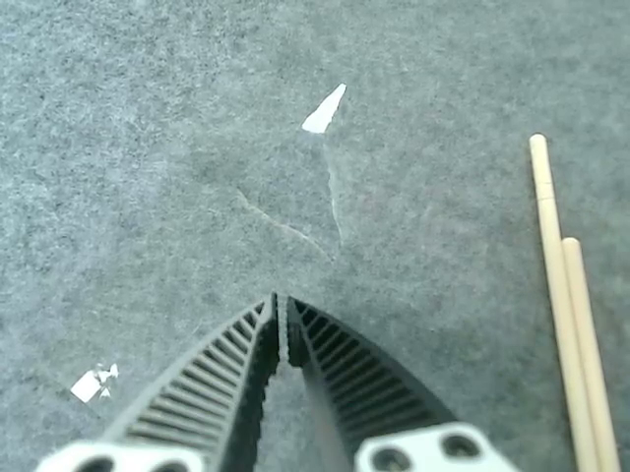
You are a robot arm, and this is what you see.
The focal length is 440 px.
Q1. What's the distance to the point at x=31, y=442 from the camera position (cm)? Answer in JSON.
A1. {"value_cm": 14.5}

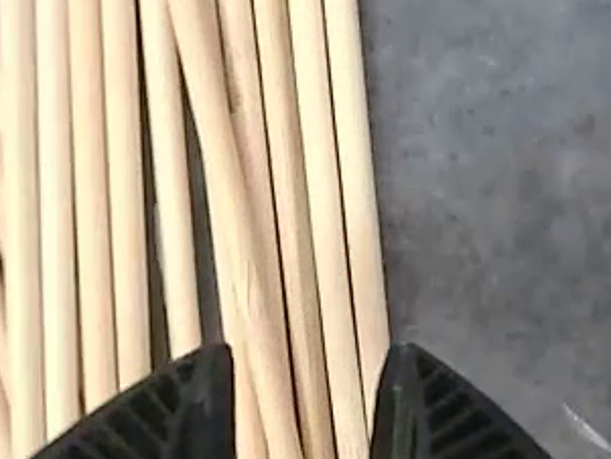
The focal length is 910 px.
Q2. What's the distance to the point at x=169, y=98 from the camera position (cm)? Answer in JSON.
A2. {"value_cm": 16.1}

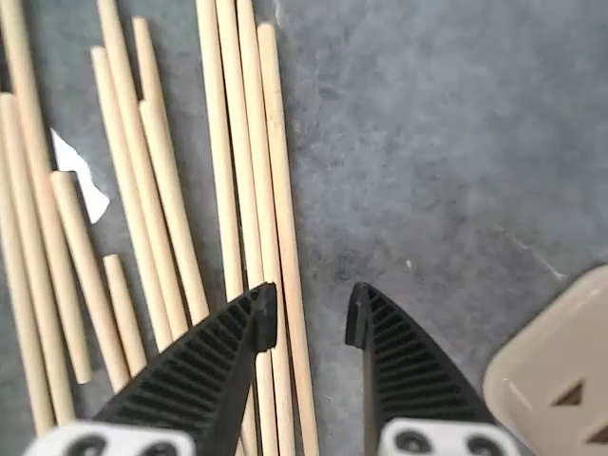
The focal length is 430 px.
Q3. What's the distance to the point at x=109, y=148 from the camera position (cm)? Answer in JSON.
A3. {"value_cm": 14.1}

